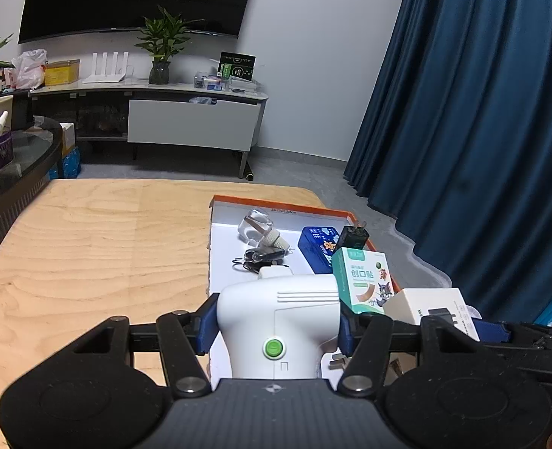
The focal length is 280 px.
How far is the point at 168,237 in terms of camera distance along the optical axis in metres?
0.387

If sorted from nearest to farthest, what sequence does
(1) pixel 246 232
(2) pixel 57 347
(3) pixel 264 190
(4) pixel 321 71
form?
1. (2) pixel 57 347
2. (1) pixel 246 232
3. (3) pixel 264 190
4. (4) pixel 321 71

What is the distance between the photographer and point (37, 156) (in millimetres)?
385

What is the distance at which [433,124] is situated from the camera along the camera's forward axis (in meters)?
1.225

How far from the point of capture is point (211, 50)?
1.371 m

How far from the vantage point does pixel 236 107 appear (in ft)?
3.974

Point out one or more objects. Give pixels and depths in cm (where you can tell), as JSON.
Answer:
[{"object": "TV stand", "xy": [163, 105], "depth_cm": 111.9}, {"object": "blue box", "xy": [318, 247], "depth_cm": 38.9}, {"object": "clear bottle", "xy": [260, 229]}, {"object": "green button", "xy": [274, 348], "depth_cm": 10.7}, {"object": "bandage box", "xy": [366, 282], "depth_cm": 32.4}, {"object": "wooden table", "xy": [87, 249], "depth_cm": 32.3}]

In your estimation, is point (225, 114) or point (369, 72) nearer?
point (225, 114)

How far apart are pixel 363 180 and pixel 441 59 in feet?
2.911

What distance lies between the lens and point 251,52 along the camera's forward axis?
56.11 inches

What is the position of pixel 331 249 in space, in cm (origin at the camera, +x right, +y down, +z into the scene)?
(7.9, 3.5, 39.2)

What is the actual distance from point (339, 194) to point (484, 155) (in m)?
0.888

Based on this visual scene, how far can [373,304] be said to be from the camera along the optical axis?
0.309m

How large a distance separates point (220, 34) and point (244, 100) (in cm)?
47.1

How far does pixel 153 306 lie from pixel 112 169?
1288 mm

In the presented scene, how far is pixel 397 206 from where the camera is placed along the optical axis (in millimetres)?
1531

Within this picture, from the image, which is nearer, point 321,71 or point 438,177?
point 438,177

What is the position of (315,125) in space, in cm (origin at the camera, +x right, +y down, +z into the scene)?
(26.1, -65.7, 179.3)
